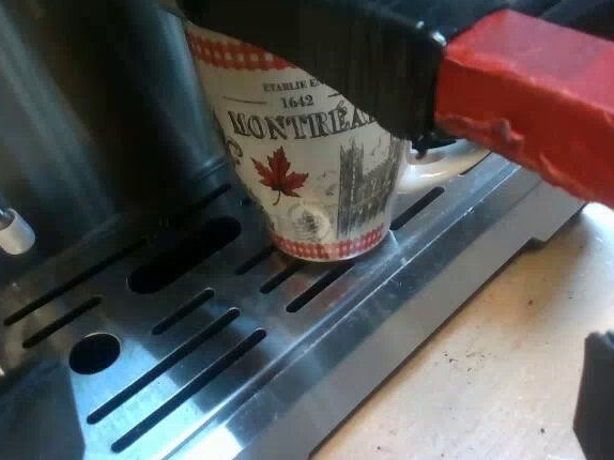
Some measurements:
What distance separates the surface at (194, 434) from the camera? 8 inches
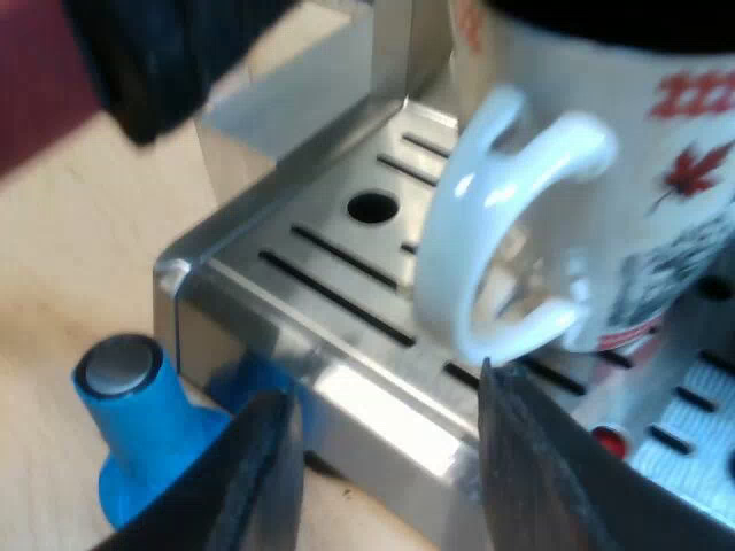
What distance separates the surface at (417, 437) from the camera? 8 inches
